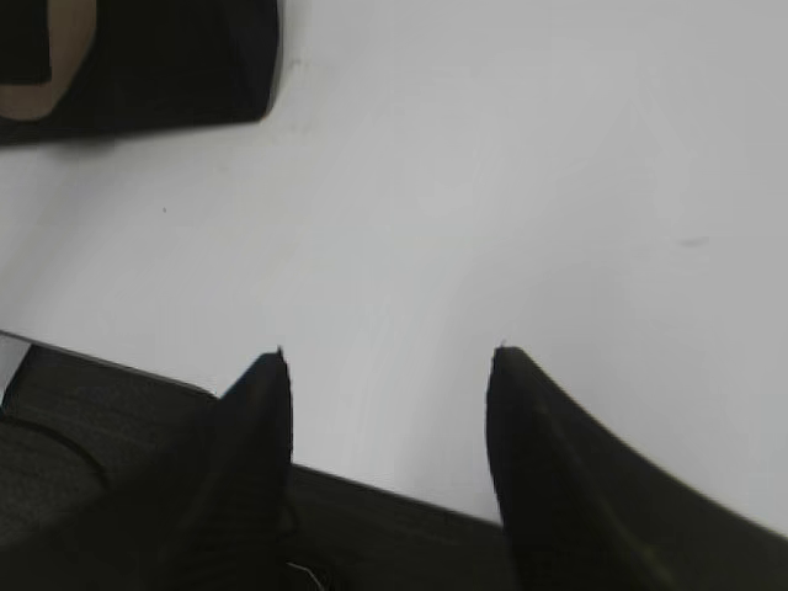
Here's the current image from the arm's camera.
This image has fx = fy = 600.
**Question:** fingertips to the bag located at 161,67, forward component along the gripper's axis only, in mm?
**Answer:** That'd be 284 mm.

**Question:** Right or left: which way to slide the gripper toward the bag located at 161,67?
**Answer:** Pretty sure it's left.

